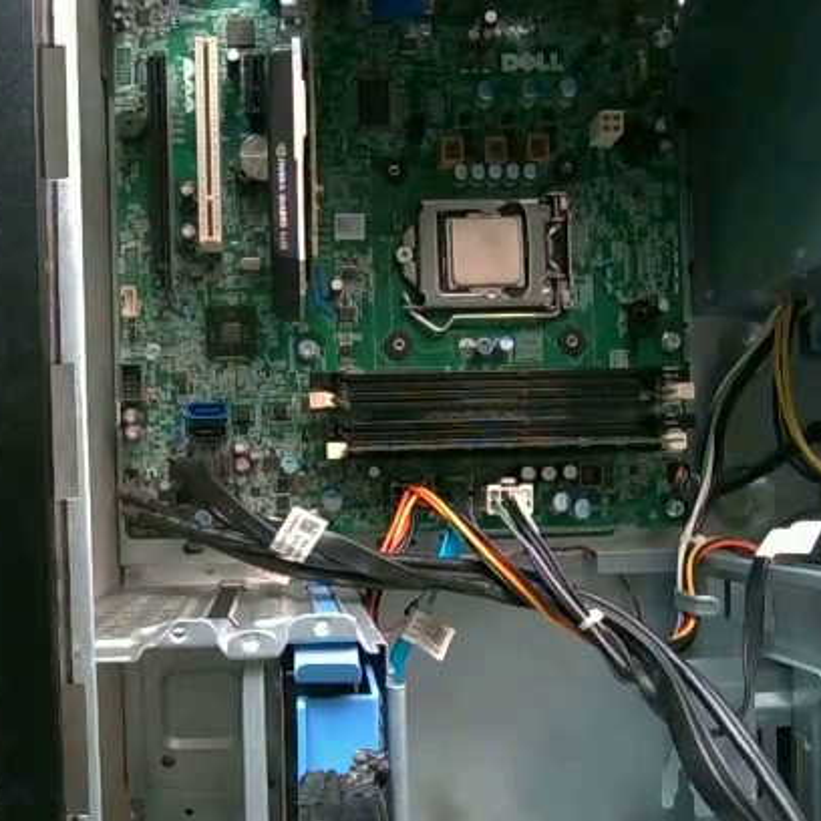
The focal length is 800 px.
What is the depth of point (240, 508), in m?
0.280
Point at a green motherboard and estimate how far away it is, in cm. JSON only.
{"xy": [405, 272], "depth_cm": 33.8}
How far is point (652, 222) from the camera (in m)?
0.343
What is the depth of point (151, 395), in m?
0.337
